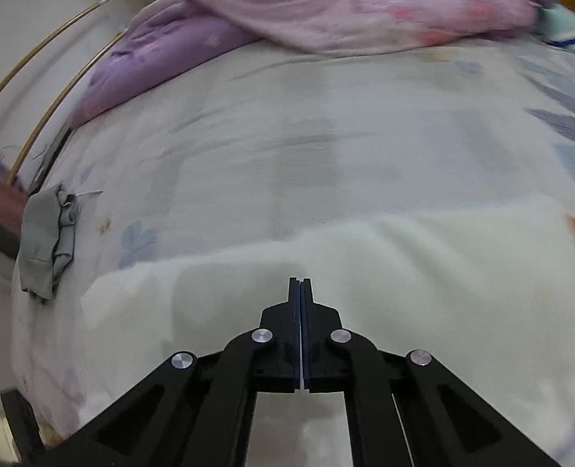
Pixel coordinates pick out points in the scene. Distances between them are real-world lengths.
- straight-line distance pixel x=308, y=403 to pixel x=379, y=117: 33.3 centimeters
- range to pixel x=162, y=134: 44.2 centimeters
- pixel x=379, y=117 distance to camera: 29.3 centimeters
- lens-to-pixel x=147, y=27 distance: 70.7 centimeters
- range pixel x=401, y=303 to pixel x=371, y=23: 47.7 centimeters
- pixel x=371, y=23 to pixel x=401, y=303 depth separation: 14.3 centimeters
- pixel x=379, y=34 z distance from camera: 33.1 centimeters
